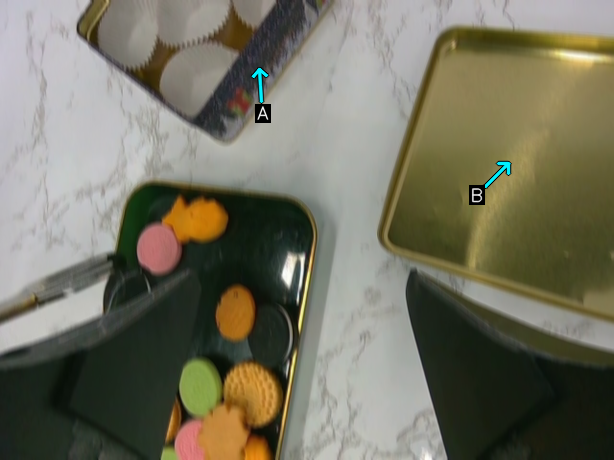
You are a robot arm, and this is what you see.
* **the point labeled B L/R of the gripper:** right
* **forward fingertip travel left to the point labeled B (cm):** 12
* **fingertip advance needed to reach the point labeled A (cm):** 21
